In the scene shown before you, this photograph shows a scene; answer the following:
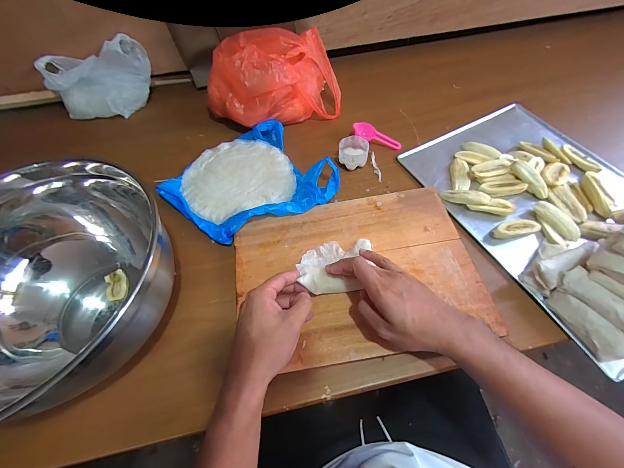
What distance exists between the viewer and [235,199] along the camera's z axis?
50.5cm

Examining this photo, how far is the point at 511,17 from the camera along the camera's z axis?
2.533 ft

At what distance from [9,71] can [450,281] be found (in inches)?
41.50

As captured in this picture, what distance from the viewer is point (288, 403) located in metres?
0.349

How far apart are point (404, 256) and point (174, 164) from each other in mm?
504

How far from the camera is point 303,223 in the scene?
46.1 cm

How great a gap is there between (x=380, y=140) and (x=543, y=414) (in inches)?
19.25

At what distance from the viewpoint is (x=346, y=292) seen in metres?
0.393

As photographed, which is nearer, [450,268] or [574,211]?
[450,268]

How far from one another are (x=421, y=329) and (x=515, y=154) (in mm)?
462

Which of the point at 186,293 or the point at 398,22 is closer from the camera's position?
the point at 186,293

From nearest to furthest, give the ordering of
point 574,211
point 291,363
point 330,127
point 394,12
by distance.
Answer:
point 291,363
point 574,211
point 330,127
point 394,12

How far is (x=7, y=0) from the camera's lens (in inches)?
23.52

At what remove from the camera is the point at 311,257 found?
42.5cm

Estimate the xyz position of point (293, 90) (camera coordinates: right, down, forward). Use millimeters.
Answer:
(-39, -296, 566)

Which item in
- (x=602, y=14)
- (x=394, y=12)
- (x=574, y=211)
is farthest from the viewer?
(x=602, y=14)

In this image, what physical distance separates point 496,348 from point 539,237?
27.0cm

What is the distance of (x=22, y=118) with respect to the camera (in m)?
0.702

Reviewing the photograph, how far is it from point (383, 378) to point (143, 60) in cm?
83.4

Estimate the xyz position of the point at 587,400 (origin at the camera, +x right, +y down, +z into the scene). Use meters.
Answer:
(0.278, 0.168, 0.276)

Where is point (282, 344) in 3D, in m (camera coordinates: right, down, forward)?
(-0.030, 0.115, 0.286)

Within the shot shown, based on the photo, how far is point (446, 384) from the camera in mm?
480

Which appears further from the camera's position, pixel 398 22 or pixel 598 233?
pixel 398 22
